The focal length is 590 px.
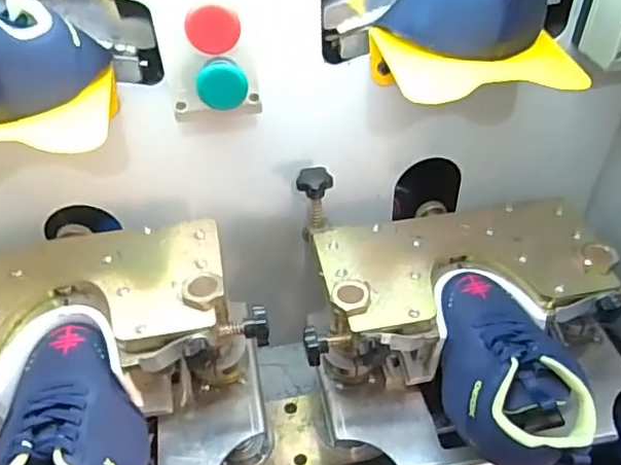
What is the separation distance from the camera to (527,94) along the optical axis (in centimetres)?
62.2

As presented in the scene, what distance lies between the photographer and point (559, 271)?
1.877 ft

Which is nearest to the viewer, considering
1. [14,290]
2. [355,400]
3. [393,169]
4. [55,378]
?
[55,378]

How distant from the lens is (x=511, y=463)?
478mm

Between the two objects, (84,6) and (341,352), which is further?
(341,352)

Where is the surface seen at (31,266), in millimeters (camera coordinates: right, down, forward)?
(-256, 33, 547)

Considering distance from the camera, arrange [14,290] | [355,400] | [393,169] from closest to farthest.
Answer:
1. [14,290]
2. [355,400]
3. [393,169]

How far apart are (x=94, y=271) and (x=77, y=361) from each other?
0.088 metres

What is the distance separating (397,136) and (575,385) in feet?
1.000

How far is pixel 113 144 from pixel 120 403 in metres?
0.243

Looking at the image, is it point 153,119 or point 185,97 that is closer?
point 185,97

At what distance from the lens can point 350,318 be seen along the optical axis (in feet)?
1.764

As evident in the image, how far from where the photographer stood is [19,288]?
53.2cm

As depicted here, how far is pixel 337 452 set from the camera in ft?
2.269

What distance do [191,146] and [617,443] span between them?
19.61 inches

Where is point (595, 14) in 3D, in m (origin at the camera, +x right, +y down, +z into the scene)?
(0.258, -0.195, 0.551)

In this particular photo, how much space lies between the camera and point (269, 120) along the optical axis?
584 millimetres

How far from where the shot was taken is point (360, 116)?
0.604 metres

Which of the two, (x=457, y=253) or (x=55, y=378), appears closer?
(x=55, y=378)

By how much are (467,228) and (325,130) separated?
183 millimetres

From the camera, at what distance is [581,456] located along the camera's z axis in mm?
408

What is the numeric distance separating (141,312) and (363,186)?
28.3cm

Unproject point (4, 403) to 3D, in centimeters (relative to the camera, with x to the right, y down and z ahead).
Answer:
(-25.4, 14.3, 48.8)
